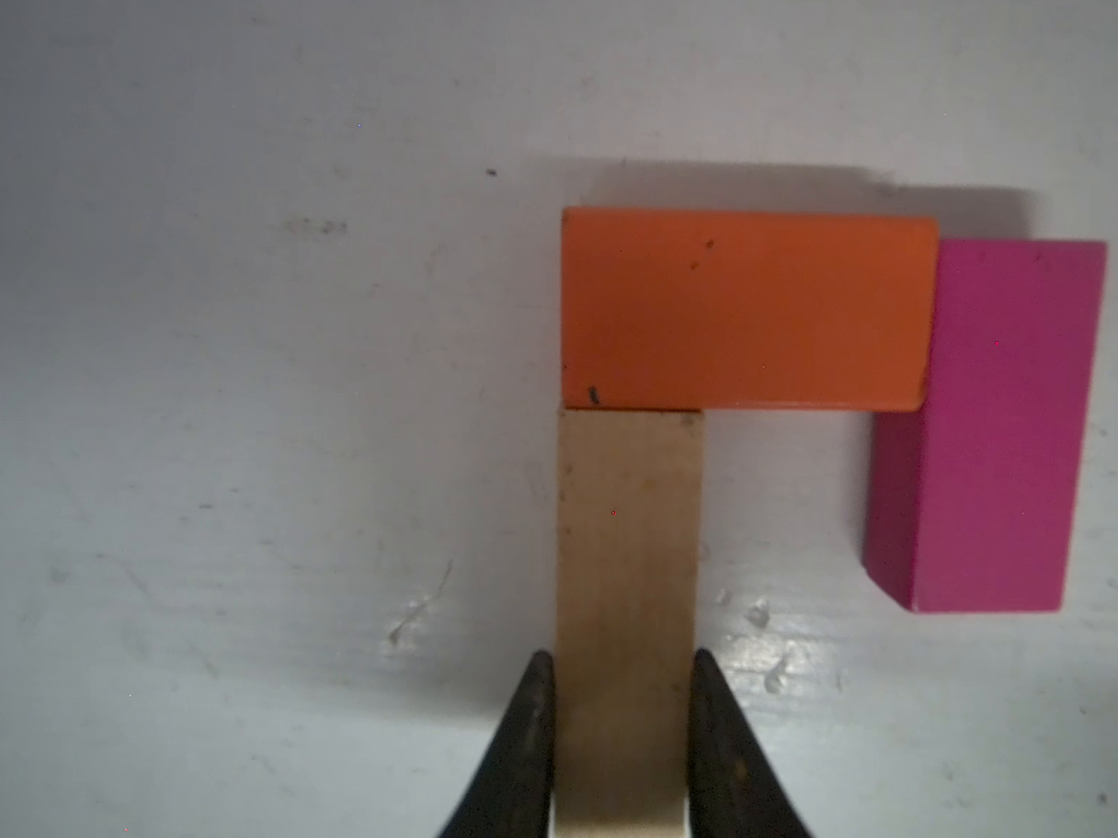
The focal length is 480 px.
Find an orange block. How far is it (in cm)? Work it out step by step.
Pixel: (745, 307)
Opposite edges: (561, 307), (932, 314)
Apparent size = √((932 - 561)² + (314 - 307)²) = 371 px
Actual size ≈ 5.9 cm
Depth = focal length · actual size / apparent size = 480 · 5.9 / 371 = 7.6 cm
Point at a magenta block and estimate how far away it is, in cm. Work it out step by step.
Pixel: (989, 427)
Opposite edges: (955, 612), (1002, 240)
Apparent size = √((1002 - 955)² + (612 - 240)²) = 375 px
Actual size ≈ 5.9 cm
Depth = focal length · actual size / apparent size = 480 · 5.9 / 375 = 7.6 cm
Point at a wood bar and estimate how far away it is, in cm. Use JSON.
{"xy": [627, 530], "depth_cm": 8.0}
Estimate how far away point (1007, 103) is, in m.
0.085
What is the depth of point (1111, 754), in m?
0.104
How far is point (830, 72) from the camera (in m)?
0.084
